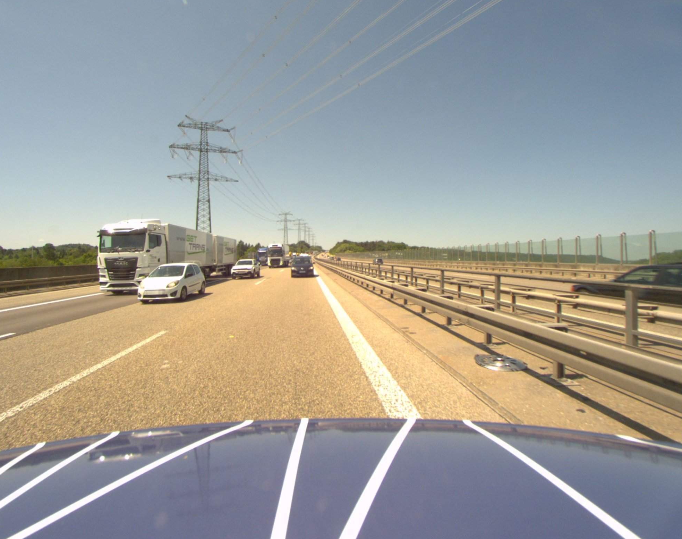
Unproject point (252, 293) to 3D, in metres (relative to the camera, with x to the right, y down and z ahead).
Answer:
(-4.26, 1.13, 14.43)

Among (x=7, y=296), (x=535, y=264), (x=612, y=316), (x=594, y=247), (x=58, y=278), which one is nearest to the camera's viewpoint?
(x=612, y=316)

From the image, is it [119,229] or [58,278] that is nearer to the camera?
[119,229]

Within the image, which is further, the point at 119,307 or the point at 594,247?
the point at 594,247

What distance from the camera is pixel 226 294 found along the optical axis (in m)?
14.7

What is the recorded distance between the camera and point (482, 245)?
46942 millimetres

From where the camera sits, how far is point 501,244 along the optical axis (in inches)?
1657

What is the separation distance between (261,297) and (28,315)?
7905mm

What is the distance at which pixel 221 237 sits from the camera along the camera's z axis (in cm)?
2609

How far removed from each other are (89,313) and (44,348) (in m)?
4.68

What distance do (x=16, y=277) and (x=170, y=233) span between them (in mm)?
9360

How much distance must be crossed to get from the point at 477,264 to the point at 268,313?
4348 cm

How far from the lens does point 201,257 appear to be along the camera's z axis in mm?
21108

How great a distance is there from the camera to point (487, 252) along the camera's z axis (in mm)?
44719

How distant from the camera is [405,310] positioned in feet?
28.8

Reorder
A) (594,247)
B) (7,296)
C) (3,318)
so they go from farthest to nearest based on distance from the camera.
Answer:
(594,247) → (7,296) → (3,318)

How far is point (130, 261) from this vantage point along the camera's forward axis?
13606 mm

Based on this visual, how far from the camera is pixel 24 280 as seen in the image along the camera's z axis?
16345 mm

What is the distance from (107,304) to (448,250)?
52816 millimetres

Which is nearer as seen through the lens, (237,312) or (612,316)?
(612,316)

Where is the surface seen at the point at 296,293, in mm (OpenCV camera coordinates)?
(-2139, 1090, 14229)

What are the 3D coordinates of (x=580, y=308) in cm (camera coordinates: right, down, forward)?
(414, 68, 612)

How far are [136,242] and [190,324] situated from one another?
10872 mm
